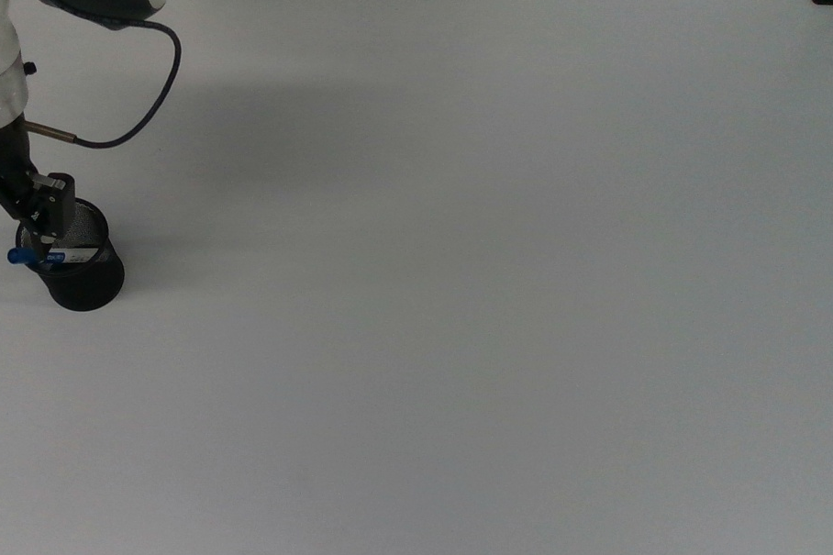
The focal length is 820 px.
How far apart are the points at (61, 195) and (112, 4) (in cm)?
18.1
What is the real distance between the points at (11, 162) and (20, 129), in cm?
2.8
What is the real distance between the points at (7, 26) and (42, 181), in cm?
14.6
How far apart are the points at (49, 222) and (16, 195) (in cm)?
3.5
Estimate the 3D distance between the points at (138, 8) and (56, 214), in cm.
20.2
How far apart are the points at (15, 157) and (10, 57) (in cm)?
9.5
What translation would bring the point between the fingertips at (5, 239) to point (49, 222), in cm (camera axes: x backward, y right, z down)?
5.8, 6.1, -1.2
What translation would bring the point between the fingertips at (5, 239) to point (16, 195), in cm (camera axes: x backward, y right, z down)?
7.4, 3.9, -3.3
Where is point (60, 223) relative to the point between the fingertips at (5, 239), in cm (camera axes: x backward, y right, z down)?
5.6, 7.0, -1.1
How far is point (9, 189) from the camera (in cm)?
69.0
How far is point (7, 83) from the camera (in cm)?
59.5
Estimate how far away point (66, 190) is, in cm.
69.9
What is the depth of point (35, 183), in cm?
68.7
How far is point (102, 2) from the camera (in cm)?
57.4
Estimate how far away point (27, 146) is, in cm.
67.3
